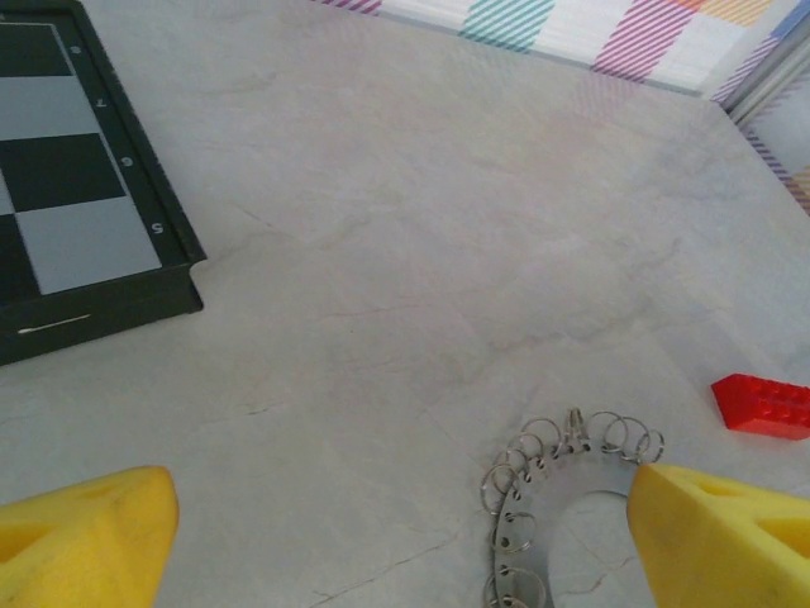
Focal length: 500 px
(1) Suppose the image were accidentally flipped top-to-bottom. On which side of centre would the black-and-white chessboard at pixel (x=91, y=214) then be, left or right?
Solution: left
(2) One statement says the black-and-white chessboard at pixel (x=91, y=214) is right of the image centre; another says it is left. Which should be rejected, the second or the first?
Solution: the first
(3) Which image half, left or right, should the arm drop a lid in so it shares a side with the red plastic building brick at pixel (x=757, y=405)?
Solution: right
